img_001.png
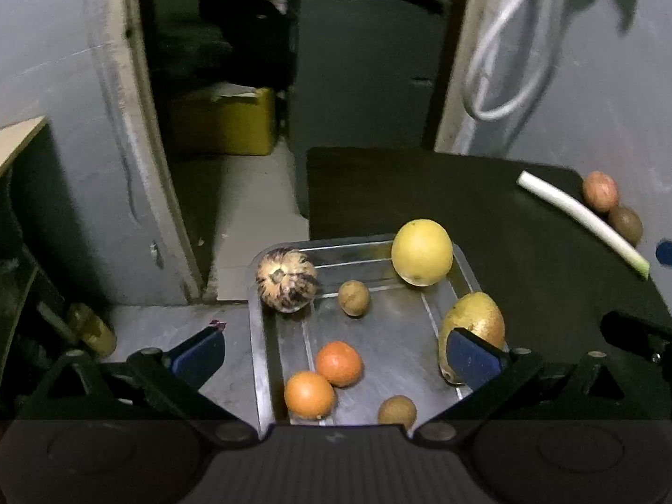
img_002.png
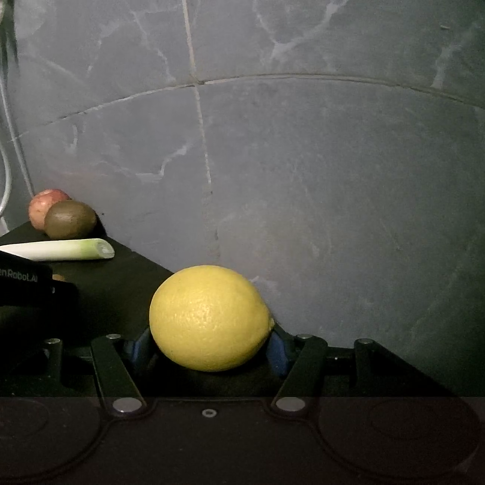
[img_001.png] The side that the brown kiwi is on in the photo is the right.
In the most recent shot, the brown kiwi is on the left.
